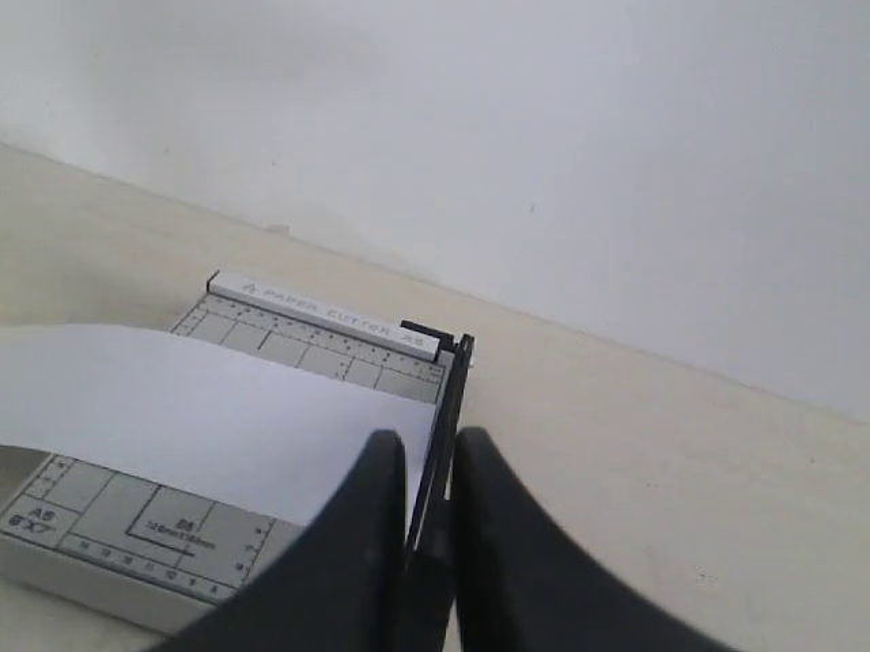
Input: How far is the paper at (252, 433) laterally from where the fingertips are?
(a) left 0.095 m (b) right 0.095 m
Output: a
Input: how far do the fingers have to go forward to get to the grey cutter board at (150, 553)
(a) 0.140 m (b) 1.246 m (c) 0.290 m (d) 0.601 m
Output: a
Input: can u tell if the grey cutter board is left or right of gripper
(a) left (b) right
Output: a
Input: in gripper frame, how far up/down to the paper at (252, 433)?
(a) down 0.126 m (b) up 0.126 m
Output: a
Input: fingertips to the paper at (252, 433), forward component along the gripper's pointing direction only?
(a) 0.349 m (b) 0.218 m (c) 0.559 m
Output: b
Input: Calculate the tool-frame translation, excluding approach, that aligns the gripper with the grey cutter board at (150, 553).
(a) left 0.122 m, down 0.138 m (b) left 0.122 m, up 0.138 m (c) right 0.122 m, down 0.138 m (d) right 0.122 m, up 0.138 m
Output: a
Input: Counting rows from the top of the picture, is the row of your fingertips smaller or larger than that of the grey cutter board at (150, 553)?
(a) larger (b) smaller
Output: b
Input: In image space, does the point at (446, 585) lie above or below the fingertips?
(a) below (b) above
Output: a
